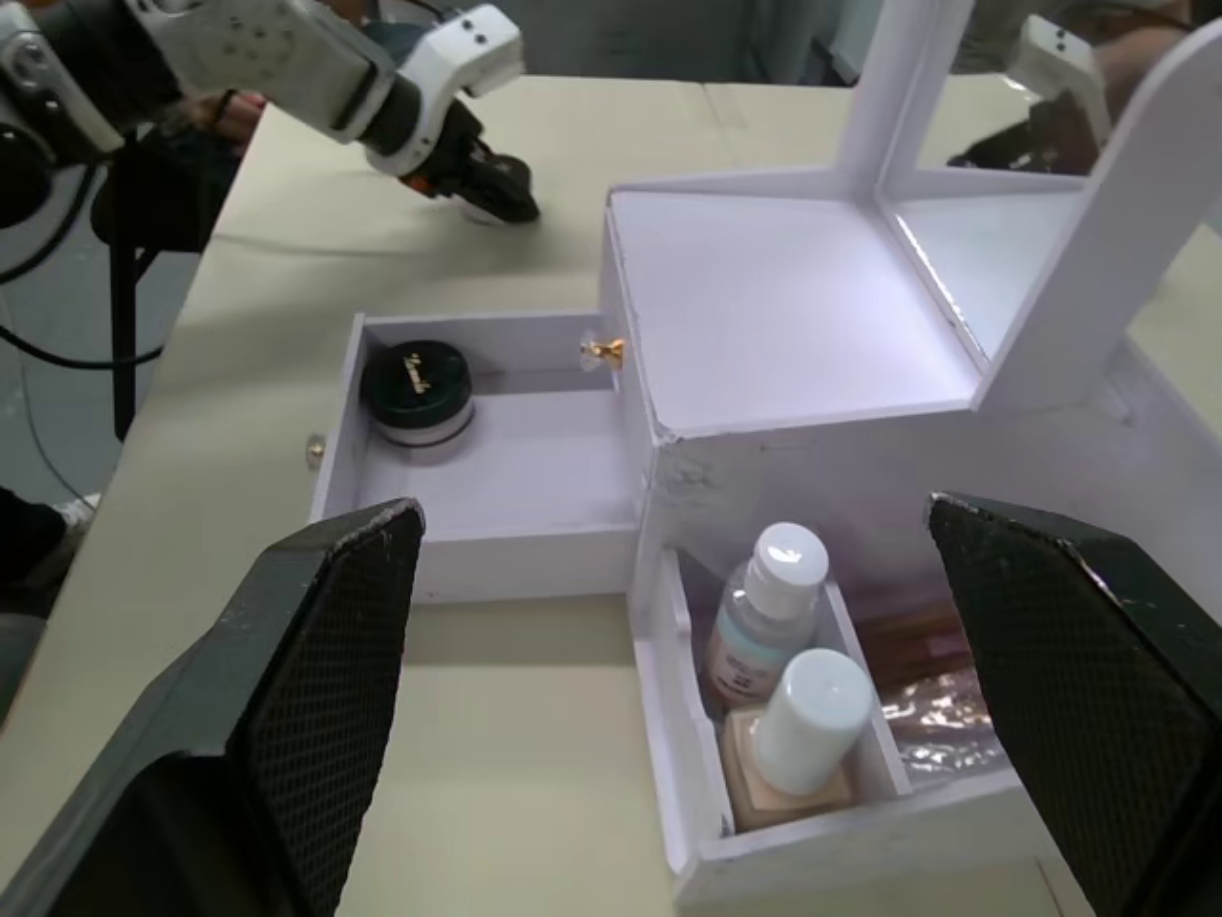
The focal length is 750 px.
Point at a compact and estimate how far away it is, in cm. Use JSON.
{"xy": [417, 381], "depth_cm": 37.0}
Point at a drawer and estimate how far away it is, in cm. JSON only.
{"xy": [482, 495], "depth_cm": 36.7}
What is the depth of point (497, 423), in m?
0.395
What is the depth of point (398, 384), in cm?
36.9
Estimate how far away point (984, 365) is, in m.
0.267
